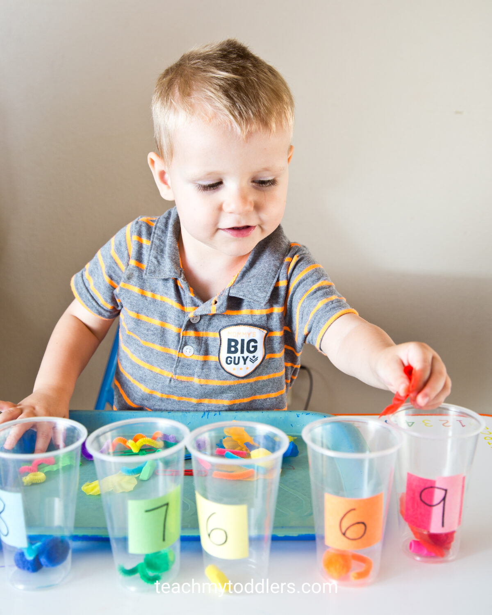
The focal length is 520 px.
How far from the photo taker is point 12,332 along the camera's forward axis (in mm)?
1378

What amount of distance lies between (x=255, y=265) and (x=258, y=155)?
21 centimetres

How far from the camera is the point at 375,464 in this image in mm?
445

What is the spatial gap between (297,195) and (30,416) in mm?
893

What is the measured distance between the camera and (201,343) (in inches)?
32.6

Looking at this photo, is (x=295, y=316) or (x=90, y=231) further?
(x=90, y=231)

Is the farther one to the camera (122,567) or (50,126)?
(50,126)

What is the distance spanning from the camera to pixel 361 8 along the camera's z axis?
1.19 meters

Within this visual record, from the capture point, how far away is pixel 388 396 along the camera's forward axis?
148 centimetres

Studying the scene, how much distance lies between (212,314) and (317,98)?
71 centimetres

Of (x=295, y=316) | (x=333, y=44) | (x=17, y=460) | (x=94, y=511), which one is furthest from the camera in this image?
(x=333, y=44)

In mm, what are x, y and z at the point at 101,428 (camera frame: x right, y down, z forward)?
(-134, 113, 485)

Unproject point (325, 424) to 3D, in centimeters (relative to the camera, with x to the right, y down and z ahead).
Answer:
(8, 12, 52)

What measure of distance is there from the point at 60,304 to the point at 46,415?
0.76m

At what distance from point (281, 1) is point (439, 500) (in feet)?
3.77

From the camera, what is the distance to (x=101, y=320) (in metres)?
0.92

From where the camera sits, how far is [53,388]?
0.74 meters

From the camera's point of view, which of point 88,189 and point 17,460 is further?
point 88,189

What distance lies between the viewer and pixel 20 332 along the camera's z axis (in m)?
1.38

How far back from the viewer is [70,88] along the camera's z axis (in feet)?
4.06

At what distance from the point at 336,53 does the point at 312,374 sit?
2.67ft

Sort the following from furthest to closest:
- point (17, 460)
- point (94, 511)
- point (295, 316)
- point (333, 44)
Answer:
point (333, 44), point (295, 316), point (94, 511), point (17, 460)

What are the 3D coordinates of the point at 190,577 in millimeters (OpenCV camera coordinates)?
(-50, 243, 469)
